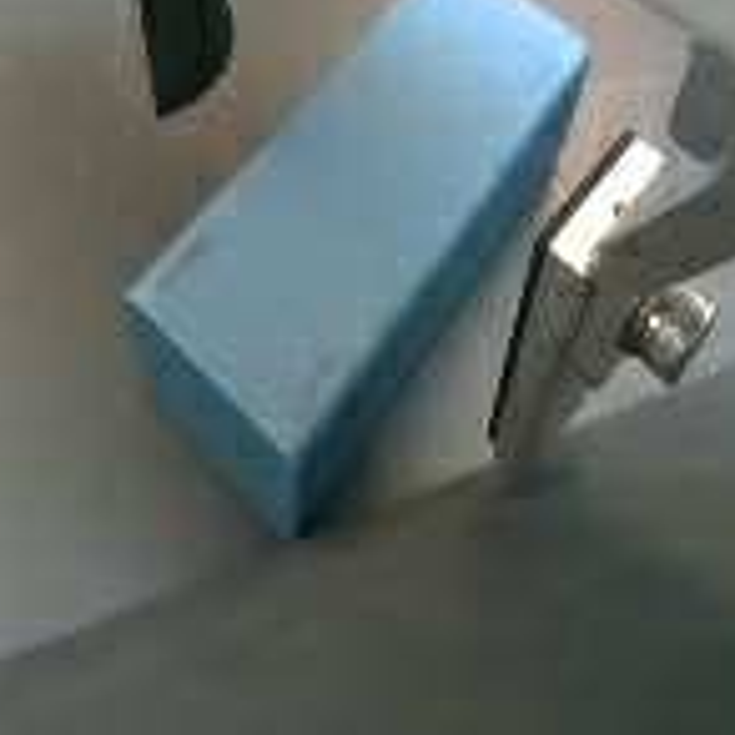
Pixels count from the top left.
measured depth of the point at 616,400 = 0.166 m
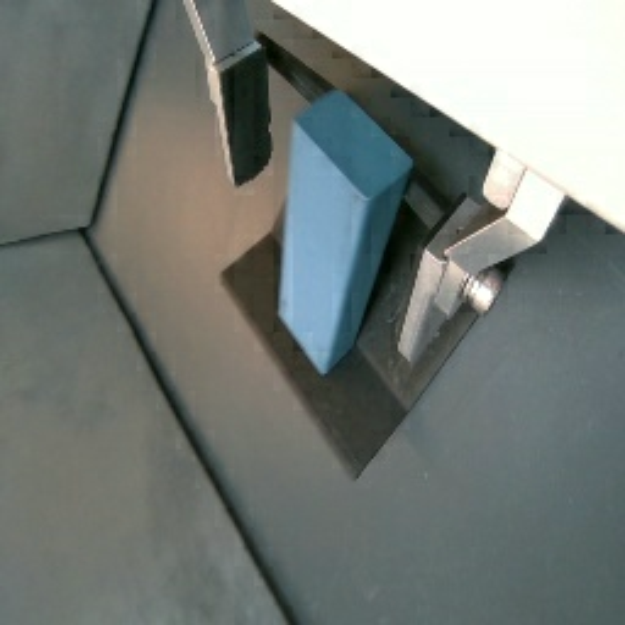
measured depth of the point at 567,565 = 0.178 m
